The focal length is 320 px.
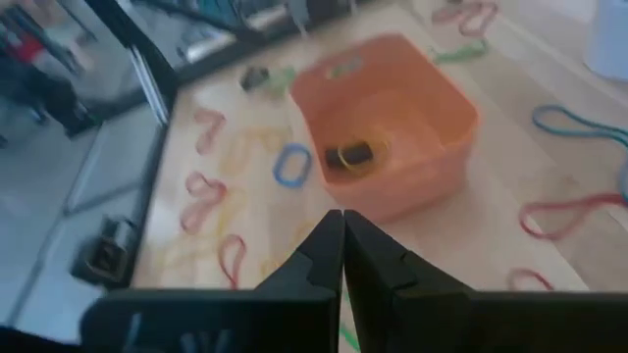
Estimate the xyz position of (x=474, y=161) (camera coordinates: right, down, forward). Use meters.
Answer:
(0.160, -0.014, 0.315)

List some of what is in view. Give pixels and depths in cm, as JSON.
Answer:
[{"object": "bin", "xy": [412, 108], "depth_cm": 38.4}]

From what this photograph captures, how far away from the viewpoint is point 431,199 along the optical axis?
29.5cm

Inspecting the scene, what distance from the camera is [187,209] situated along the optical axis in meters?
0.43

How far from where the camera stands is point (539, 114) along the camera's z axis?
322 mm

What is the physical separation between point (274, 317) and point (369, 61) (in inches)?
15.54

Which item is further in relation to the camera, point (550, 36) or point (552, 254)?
point (550, 36)

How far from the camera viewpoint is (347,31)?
0.57m

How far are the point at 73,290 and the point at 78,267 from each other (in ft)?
0.38

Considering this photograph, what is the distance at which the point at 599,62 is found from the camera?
317 mm

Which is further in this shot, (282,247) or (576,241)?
(282,247)

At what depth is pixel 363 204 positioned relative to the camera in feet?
0.90

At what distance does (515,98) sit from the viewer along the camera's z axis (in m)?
0.34

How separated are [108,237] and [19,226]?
2.40 metres

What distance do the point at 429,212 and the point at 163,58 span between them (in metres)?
0.60

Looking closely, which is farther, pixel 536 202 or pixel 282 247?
pixel 282 247

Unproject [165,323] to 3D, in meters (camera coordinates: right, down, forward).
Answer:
(-0.016, 0.016, 0.034)

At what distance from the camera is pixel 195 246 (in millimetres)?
380
